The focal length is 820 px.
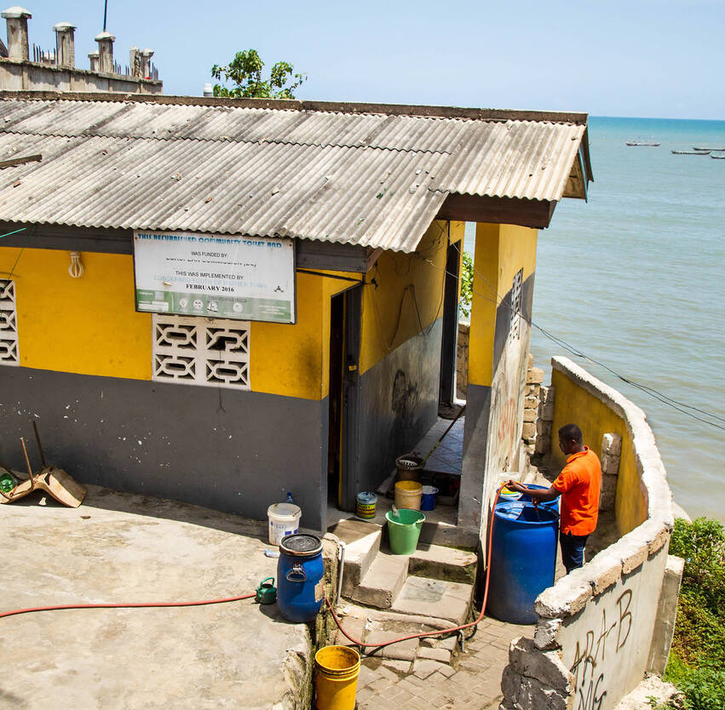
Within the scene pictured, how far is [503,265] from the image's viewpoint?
904 centimetres

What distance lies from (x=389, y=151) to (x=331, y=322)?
1.90 metres

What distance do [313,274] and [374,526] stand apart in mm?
2910

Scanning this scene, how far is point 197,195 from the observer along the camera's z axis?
8.02m

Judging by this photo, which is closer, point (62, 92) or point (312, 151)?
point (312, 151)

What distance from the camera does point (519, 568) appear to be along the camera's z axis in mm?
8277

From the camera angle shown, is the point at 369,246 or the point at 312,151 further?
the point at 312,151

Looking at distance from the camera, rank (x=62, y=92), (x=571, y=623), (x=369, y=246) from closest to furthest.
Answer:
(x=571, y=623) → (x=369, y=246) → (x=62, y=92)

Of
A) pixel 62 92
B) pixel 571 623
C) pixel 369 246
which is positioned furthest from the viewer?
pixel 62 92

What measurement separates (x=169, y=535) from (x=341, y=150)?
14.4ft

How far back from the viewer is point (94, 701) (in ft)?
17.5

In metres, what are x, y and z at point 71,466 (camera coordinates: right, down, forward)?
(-3.13, 1.21, 8.83)

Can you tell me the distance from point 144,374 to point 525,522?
4.12m

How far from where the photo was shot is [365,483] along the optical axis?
9.37 meters

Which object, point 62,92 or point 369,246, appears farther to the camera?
point 62,92

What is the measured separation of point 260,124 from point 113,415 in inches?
150

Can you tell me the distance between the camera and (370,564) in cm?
827

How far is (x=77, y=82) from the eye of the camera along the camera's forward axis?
20.6 m

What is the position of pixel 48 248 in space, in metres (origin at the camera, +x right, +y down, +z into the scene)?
(-3.13, -1.06, 8.17)

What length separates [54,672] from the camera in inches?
221

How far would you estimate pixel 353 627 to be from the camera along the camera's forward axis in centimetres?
760

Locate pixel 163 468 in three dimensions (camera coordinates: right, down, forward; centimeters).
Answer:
(-207, 118, 852)

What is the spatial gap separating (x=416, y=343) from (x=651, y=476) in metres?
3.79
